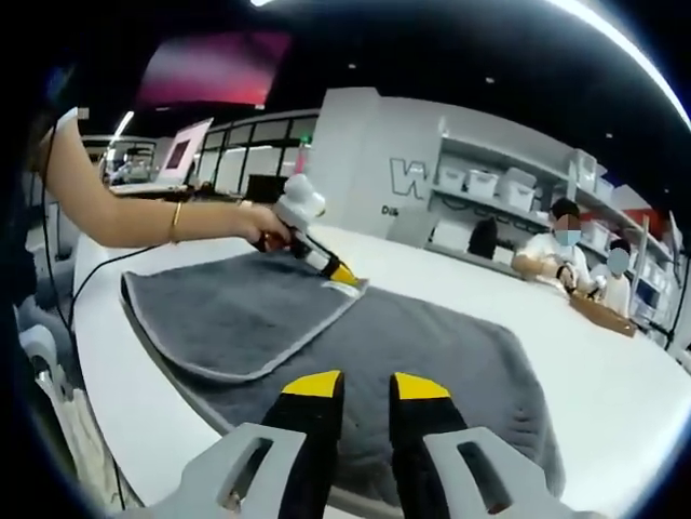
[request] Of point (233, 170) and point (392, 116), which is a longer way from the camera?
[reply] point (233, 170)
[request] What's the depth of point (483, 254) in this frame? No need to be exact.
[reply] approx. 2.2 m
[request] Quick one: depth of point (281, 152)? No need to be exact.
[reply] approx. 3.6 m
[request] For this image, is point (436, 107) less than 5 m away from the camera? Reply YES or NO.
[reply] YES
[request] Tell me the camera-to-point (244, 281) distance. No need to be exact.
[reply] approx. 0.3 m
